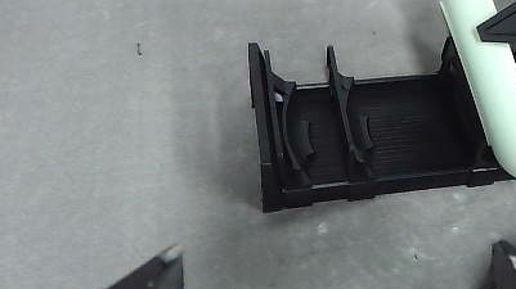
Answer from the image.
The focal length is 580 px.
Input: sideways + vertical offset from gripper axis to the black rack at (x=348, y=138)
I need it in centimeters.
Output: right: 0.6 cm, then down: 10.4 cm
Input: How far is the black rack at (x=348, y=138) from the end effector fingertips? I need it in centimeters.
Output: 34.4 cm
